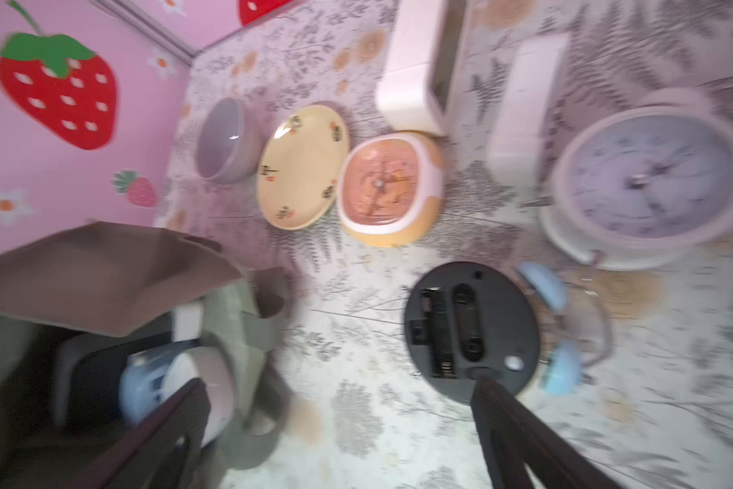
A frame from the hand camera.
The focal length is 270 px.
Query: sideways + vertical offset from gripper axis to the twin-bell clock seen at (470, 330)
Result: Aligning the claw with the twin-bell clock seen at (470, 330) in gripper coordinates takes 83mm to the right and 40mm down.
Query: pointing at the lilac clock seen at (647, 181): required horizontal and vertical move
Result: Needs 165mm to the right and 48mm up to point at the lilac clock seen at (647, 181).
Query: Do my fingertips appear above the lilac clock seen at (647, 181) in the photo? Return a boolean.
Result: False.
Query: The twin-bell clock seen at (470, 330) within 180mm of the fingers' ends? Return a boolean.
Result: true
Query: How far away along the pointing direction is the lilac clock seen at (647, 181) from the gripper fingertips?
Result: Approximately 84mm.
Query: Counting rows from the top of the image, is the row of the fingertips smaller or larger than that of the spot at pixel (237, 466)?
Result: The row number is smaller for the fingertips.
